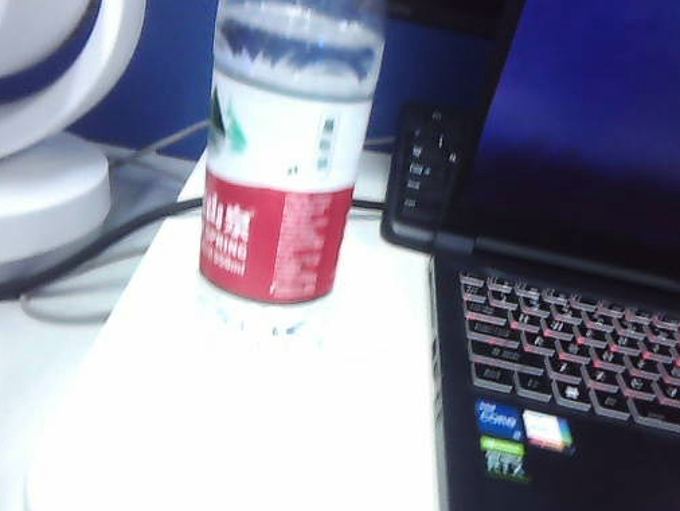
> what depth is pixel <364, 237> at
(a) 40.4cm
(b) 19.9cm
a
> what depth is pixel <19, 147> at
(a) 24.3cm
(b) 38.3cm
b
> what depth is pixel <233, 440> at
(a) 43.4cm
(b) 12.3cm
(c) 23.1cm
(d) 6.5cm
c
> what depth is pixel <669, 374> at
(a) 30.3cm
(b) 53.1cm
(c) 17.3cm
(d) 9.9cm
a
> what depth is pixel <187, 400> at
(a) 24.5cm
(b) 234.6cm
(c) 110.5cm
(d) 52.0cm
a
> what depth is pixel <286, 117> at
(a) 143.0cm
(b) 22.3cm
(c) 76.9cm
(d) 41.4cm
b
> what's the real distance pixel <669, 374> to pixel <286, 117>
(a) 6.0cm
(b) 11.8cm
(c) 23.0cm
c
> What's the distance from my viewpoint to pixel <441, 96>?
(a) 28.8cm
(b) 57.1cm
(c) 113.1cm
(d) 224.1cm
b
